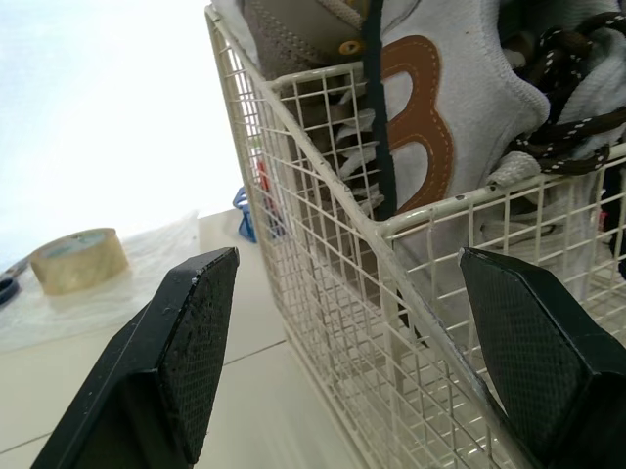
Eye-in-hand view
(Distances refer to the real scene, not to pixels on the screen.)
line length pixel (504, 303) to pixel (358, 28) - 118 millimetres.
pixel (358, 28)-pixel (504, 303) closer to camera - Pixel (504, 303).
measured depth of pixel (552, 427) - 63 millimetres.
